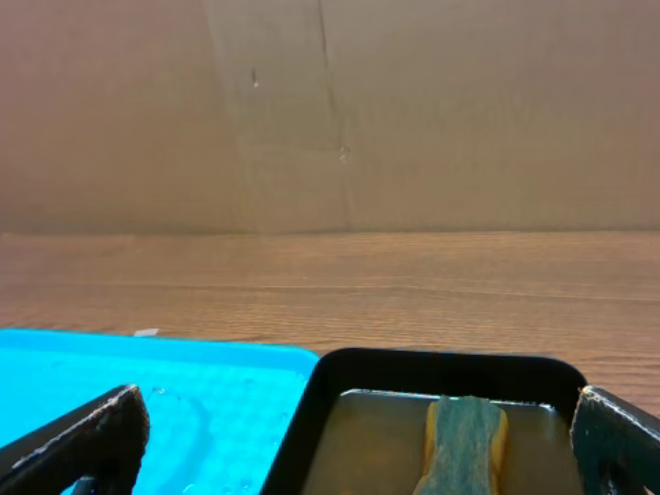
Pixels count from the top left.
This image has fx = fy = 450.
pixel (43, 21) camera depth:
64.1 centimeters
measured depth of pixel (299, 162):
63.0 centimeters
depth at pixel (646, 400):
30.5 centimeters
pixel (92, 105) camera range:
68.5 centimeters
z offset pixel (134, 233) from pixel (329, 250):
17.9 centimeters
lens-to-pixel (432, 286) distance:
48.8 centimeters
